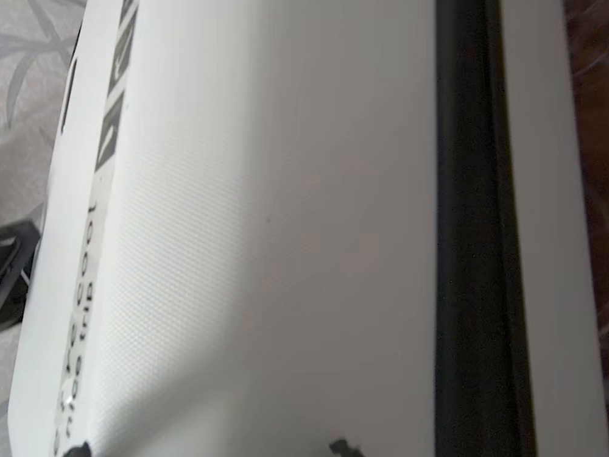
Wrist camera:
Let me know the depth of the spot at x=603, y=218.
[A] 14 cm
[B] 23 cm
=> B
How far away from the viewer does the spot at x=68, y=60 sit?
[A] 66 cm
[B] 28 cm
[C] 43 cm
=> A
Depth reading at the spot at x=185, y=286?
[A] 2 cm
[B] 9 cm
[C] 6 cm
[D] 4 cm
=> B
